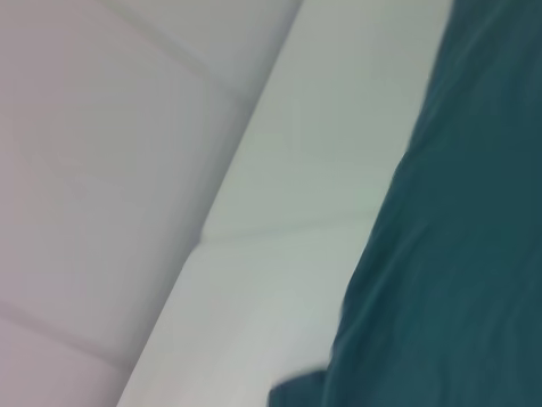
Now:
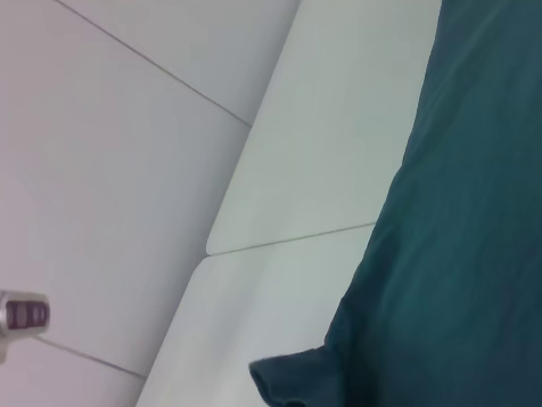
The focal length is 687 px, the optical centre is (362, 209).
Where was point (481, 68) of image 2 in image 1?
[493, 53]
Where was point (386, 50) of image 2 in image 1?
[395, 33]
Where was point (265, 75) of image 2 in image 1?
[270, 58]
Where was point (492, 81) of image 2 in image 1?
[504, 66]
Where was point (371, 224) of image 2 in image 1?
[375, 210]
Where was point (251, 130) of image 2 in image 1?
[253, 113]
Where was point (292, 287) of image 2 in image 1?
[288, 275]
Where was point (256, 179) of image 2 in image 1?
[257, 163]
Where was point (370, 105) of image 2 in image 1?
[376, 89]
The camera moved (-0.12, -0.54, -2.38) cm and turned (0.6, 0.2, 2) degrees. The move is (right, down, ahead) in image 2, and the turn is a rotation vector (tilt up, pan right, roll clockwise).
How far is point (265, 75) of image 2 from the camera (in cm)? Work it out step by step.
In image 1: (270, 58)
Lens distortion: small
Corrected for the turn = (270, 58) rotated by (-0.6, -0.2, -2) degrees = (263, 69)
Disparity in y = 69 - 75 = -6 px, too small to triangulate
Depth by eye ≈ 106.8 cm
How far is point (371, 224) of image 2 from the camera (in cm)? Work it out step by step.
In image 1: (375, 210)
Lens distortion: small
Corrected for the turn = (375, 210) rotated by (-0.6, -0.2, -2) degrees = (373, 217)
Disparity in y = 217 - 224 = -7 px, too small to triangulate
Depth by eye ≈ 64.8 cm
